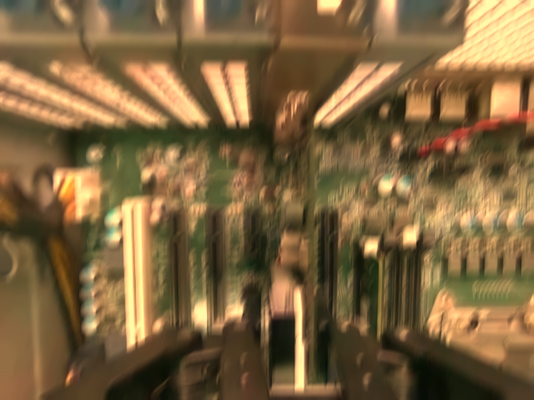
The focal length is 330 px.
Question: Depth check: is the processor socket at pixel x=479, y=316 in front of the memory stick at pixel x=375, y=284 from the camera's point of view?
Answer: nope

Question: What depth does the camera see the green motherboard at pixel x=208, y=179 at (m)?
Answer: Around 0.178 m.

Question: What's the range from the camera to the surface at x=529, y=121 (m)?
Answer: It's roughly 0.152 m from the lens.

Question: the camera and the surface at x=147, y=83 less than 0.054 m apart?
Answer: nope

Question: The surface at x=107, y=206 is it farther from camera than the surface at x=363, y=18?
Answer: yep

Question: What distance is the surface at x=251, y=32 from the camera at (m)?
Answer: 0.070 m from the camera.

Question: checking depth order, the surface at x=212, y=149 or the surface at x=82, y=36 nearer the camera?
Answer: The surface at x=82, y=36, it seems.

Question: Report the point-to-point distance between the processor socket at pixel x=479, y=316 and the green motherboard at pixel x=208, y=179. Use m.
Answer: Roughly 0.168 m in a straight line.

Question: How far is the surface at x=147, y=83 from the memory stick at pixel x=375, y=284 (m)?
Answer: Best guess: 0.129 m.

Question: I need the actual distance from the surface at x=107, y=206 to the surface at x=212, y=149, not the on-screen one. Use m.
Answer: I get 0.064 m.

